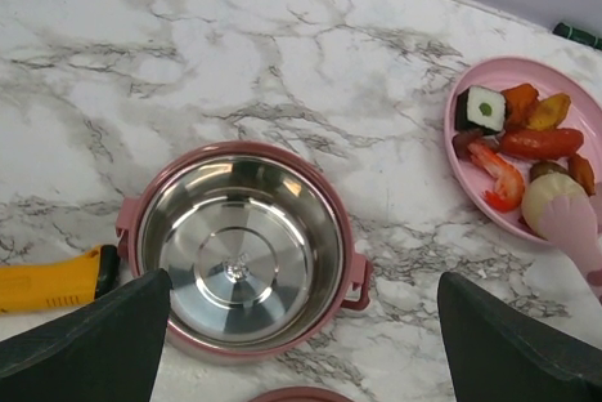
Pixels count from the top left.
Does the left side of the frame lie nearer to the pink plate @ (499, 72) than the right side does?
No
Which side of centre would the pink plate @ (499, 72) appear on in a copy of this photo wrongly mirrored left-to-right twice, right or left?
Right
